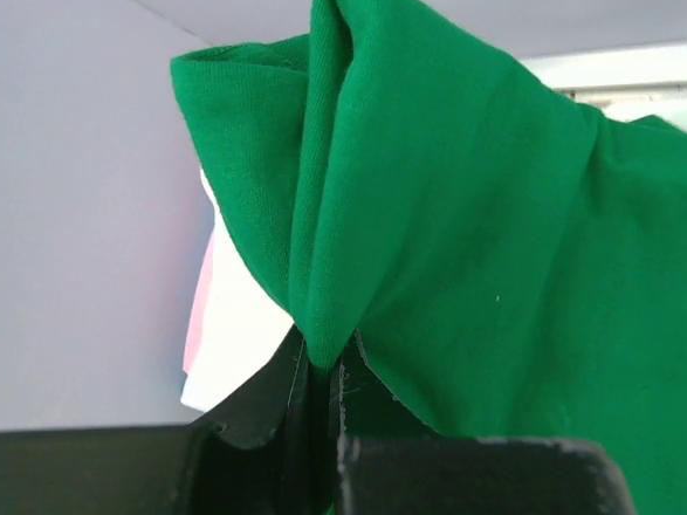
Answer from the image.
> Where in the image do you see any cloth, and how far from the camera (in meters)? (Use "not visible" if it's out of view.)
(473, 231), 0.164 meters
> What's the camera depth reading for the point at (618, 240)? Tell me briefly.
That's 0.200 meters.
